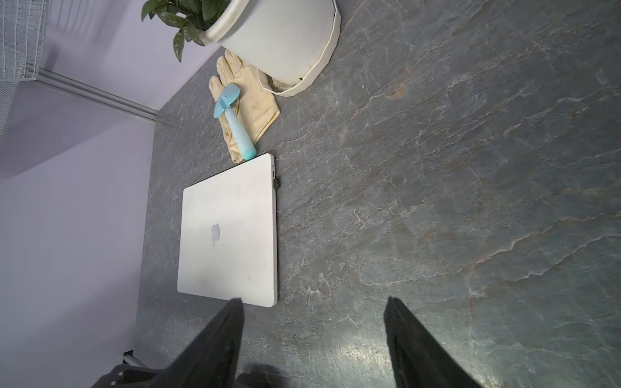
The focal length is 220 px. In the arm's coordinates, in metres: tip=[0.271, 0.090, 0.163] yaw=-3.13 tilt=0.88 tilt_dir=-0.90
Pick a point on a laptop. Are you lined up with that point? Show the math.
Laptop: pixel (227, 251)
Where the gripper would land, going straight down: (406, 270)
Offset right in the picture ≈ -0.291 m
Offset up in the picture ≈ 0.003 m
Picture right, in the arm's axes = (cos(yaw), sin(yaw)) = (cos(-3.13), sin(-3.13)) = (-1.000, -0.012)
Picture up, in the arm's axes = (-sin(yaw), cos(yaw)) = (0.012, -1.000)
Move = offset right · picture right + offset up · picture up = -0.291 · (-1.000, -0.012) + 0.003 · (0.012, -1.000) = (0.291, 0.000) m
New position = tip + move = (0.271, 0.090) + (0.291, 0.000) = (0.562, 0.090) m
Length of the move = √(0.291² + 0.000²) = 0.291 m
Lined up (within 0.02 m)? 0.291 ≥ 0.02, so no
